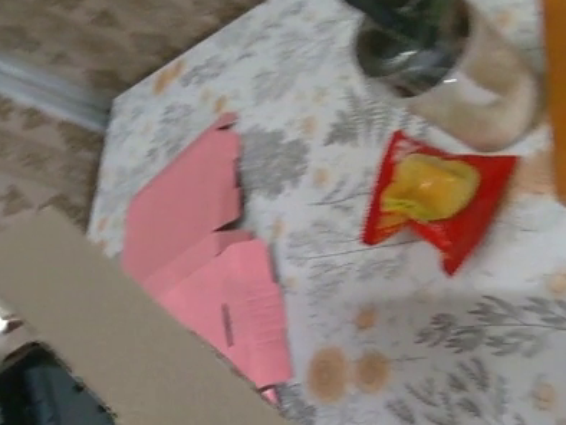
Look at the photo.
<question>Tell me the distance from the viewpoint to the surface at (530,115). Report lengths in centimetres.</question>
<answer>That's 33.7 centimeters.</answer>
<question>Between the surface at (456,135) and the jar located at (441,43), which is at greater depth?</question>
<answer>That's the surface at (456,135).</answer>
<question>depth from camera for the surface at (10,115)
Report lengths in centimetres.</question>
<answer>I'd estimate 86.0 centimeters.</answer>
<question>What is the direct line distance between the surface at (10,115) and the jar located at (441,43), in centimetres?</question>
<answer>Around 76.3 centimeters.</answer>
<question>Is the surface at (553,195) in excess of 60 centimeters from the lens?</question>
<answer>no</answer>
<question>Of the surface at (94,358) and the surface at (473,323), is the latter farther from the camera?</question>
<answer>yes</answer>
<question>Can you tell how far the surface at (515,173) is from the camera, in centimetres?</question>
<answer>Estimated at 34.3 centimeters.</answer>
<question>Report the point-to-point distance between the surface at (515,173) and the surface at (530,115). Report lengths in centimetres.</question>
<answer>Straight line: 3.5 centimeters.</answer>
